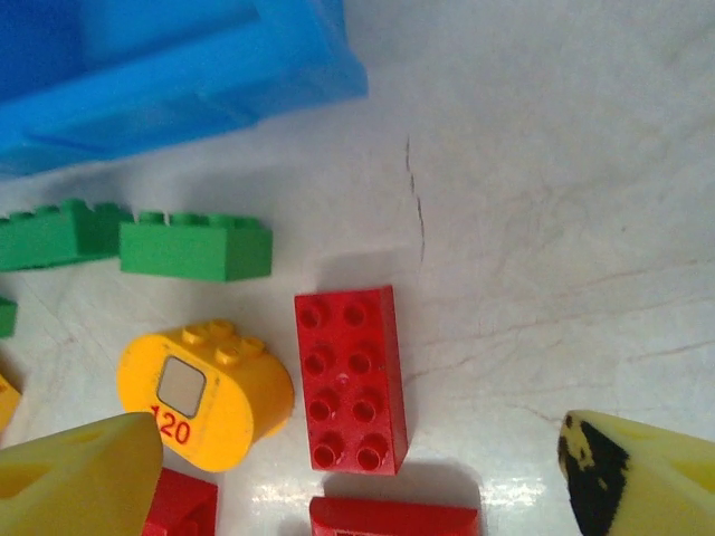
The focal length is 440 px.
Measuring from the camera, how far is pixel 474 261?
15.3cm

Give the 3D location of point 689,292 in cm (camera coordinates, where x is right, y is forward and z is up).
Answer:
(10.3, 13.2, -0.7)

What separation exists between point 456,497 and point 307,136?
147 mm

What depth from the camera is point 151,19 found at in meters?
0.189

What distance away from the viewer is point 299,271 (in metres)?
0.175

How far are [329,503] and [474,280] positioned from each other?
10.2 centimetres

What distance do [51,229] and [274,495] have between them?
0.144m

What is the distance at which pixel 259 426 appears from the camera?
15.6cm

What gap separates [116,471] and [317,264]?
0.349 feet

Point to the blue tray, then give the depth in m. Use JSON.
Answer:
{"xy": [179, 78], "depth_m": 0.123}

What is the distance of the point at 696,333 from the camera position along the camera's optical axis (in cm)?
13.2

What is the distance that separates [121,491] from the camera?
0.079 m

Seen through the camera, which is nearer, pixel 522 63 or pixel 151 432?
pixel 151 432

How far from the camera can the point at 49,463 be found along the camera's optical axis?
0.069 metres

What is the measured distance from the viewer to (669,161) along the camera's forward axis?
0.132 meters

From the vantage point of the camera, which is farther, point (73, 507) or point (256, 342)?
point (256, 342)

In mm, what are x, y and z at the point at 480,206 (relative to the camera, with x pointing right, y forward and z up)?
(44, 151, 22)

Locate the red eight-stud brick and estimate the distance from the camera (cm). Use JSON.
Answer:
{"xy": [349, 380], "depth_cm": 15.0}

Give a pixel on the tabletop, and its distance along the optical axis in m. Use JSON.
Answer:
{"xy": [536, 223], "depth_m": 0.146}
